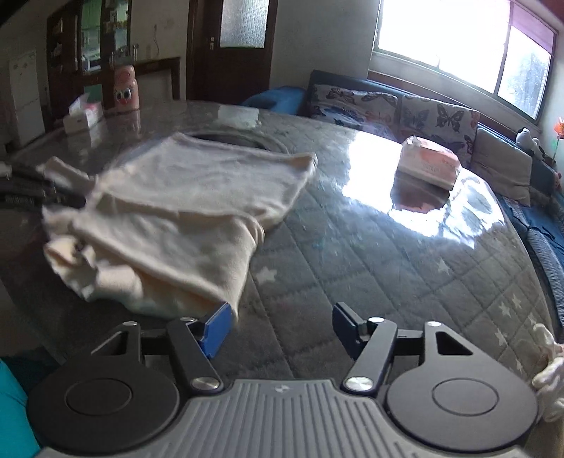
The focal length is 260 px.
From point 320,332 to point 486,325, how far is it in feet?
0.607

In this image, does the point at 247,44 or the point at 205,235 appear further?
the point at 247,44

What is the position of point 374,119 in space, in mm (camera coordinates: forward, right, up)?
(1575, 640, 861)

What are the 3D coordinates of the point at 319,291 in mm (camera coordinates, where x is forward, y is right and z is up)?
(223, 33, -41)

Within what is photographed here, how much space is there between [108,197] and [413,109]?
6.097 ft

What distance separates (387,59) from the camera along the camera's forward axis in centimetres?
187.1

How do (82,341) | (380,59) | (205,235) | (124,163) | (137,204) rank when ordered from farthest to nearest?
1. (380,59)
2. (124,163)
3. (137,204)
4. (205,235)
5. (82,341)

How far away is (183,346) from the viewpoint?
0.238 feet

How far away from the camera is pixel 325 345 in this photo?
7.28 inches

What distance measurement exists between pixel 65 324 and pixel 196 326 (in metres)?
0.172

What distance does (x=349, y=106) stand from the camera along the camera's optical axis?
1577 mm

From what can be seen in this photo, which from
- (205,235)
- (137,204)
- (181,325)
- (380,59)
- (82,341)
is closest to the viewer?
(181,325)

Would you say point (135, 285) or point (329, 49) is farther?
point (329, 49)

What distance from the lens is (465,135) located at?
1.400 meters

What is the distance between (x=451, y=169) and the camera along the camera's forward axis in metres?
0.391

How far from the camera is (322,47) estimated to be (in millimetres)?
1569

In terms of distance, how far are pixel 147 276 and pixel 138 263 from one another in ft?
0.049

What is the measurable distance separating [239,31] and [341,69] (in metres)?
1.145

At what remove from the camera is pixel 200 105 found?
0.659m

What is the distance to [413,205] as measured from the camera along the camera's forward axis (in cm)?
35.4

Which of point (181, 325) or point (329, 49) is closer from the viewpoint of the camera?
point (181, 325)

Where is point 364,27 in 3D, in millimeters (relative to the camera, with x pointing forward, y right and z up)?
(1378, 616, 1622)

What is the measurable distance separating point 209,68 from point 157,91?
55.9 cm
